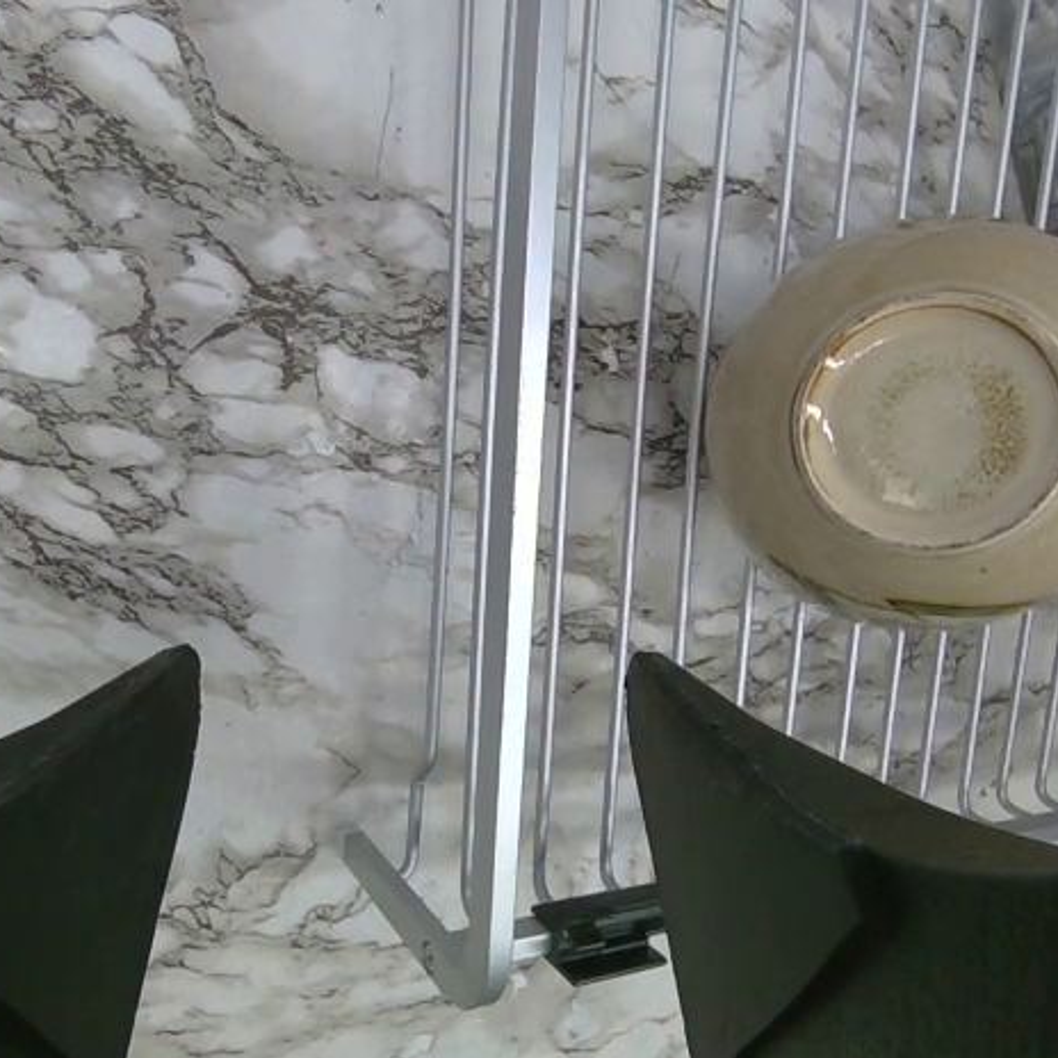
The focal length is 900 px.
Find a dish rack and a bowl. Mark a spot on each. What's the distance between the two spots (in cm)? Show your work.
Dish rack: pixel (1020, 723), depth ≈ 42.1 cm
Bowl: pixel (938, 411), depth ≈ 21.5 cm
Offset across the image ≈ 19.1 cm
Depth offset = 42.1 − 21.5 = 20.6 cm
Distance = √(offset across the image² + depth offset²) = √(19.1² + 20.6²) = 28.1 cm
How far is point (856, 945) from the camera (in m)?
0.066
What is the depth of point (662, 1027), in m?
0.355
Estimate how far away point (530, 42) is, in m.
0.174
